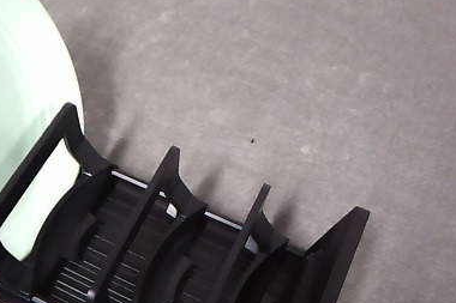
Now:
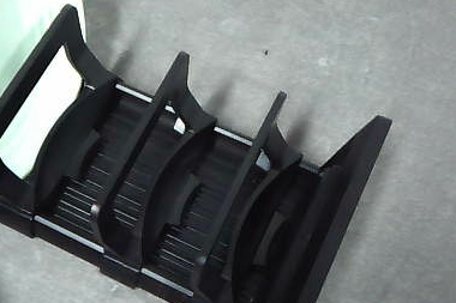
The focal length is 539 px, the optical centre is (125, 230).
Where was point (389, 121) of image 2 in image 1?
[367, 211]
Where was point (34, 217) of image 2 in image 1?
[31, 298]
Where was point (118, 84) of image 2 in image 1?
[113, 171]
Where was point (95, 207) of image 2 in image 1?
[91, 288]
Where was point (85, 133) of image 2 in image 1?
[82, 217]
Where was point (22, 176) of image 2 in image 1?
[21, 259]
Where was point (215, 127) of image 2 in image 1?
[205, 212]
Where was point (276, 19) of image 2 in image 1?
[261, 110]
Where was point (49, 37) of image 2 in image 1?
[51, 132]
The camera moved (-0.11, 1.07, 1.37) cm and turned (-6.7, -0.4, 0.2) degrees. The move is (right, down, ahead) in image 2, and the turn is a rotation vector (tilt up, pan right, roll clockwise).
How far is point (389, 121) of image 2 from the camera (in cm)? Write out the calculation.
Same point in image 1: (367, 211)
Lens distortion: small
Without the rotation = (367, 211) rotated by (6.7, 0.4, -0.2) degrees = (374, 146)
Shift in y = 146 − 121 = 25 px
Pixels from centre = 146 − 230 = -84 px
Depth = (focal length × move down − pixels from centre × move ahead) / shift = (539 × 1.07 − (-84) × 1.37) / 25 = (576.73 − (-115.08)) / 25 = 691.81 / 25 = 27.7 cm
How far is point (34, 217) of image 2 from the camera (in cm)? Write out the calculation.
Same point in image 1: (31, 298)
Lens distortion: small
Without the rotation = (31, 298) rotated by (6.7, 0.4, -0.2) degrees = (36, 235)
Shift in y = 235 − 217 = 18 px
Pixels from centre = 235 − 230 = 5 px
Depth = (focal length × move down − pixels from centre × move ahead) / shift = (539 × 1.07 − 5 × 1.37) / 18 = (576.73 − 6.85) / 18 = 569.88 / 18 = 31.7 cm
